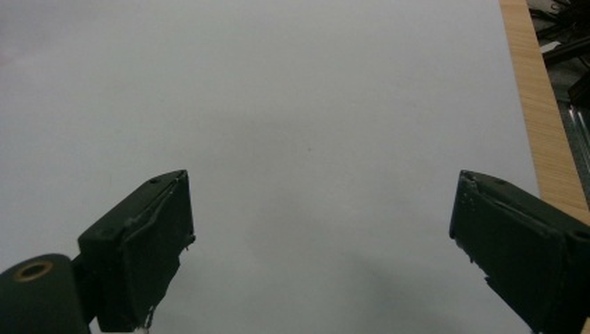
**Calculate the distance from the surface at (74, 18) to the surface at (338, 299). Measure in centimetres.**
roughly 25.4 centimetres

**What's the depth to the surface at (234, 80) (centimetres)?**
roughly 18.2 centimetres

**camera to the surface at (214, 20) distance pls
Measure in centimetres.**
roughly 21.5 centimetres

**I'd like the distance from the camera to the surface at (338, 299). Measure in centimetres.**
roughly 11.8 centimetres

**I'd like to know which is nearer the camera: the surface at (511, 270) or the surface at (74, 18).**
the surface at (511, 270)

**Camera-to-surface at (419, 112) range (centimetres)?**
roughly 17.5 centimetres

